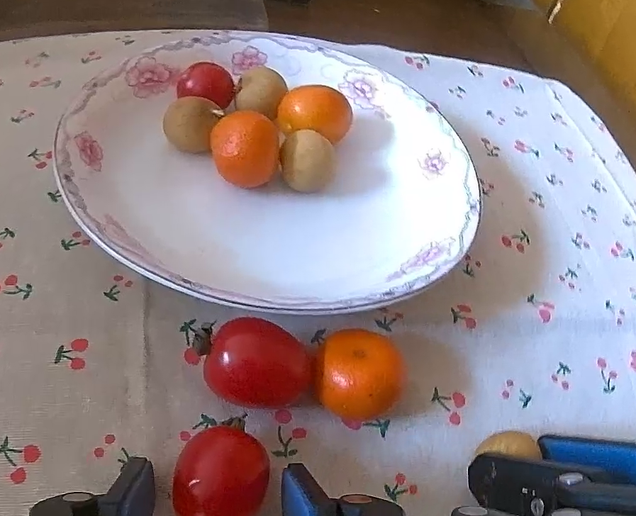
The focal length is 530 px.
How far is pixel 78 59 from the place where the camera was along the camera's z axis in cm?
29.7

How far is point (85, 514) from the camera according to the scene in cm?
9.0

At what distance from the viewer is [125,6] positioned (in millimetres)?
344

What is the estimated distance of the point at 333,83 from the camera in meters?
0.289

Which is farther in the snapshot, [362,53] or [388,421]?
[362,53]

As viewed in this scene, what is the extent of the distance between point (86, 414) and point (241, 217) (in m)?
0.106

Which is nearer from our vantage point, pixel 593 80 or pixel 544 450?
pixel 544 450

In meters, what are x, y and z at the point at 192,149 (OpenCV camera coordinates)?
(-0.057, -0.052, 0.240)

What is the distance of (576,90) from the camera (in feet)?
2.965

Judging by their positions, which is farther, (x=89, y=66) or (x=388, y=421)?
(x=89, y=66)

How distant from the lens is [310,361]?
0.182 metres

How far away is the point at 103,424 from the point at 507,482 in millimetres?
137

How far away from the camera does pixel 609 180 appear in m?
0.335

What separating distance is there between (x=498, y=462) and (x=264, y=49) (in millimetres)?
239

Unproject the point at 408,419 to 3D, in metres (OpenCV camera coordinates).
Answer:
(0.035, 0.060, 0.193)

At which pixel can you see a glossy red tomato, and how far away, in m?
(221, 485), 0.139 m

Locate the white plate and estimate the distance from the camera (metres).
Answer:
(296, 256), 0.222 metres

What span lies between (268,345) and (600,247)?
223 millimetres

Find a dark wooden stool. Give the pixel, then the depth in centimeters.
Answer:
(90, 1), 34.3 centimeters

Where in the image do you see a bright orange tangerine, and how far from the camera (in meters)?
[360,373], 0.174 meters

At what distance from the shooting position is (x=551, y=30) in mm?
949
